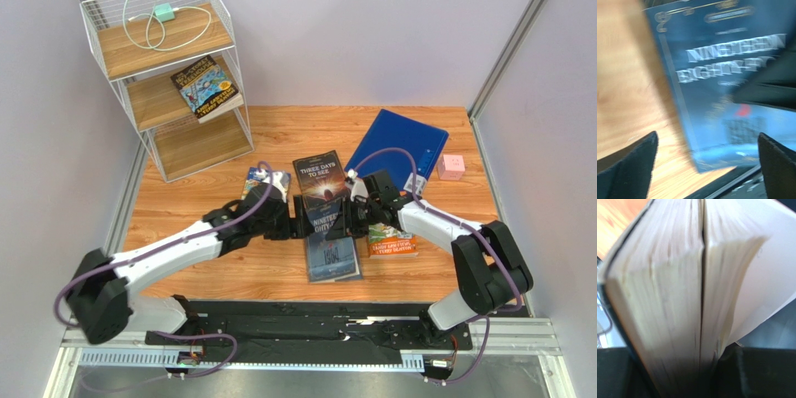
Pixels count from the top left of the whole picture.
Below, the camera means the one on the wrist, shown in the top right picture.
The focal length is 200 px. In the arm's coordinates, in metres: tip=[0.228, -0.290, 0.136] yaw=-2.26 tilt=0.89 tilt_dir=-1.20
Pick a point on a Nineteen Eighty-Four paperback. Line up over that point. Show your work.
Nineteen Eighty-Four paperback: pixel (712, 101)
Spot straight below the gripper: (658, 116)
Offset right in the image ≈ 0.051 m
Offset up in the image ≈ 0.020 m
Image right, in the arm's axes = (cos(yaw), sin(yaw)) = (cos(-2.26), sin(-2.26)) = (-0.636, -0.772)
Image up, in the arm's axes = (-sin(yaw), cos(yaw)) = (0.772, -0.636)
Move = offset right · image right + offset up · image up = 0.051 · (-0.636, -0.772) + 0.020 · (0.772, -0.636) = (-0.017, -0.052) m
Goal = tip + move = (0.228, -0.290) + (-0.017, -0.052) = (0.211, -0.342) m
Distance to move = √((-0.017)² + (-0.052)²) = 0.055 m
Lined up before the move (within 0.02 m)? 0.055 ≥ 0.02, so no
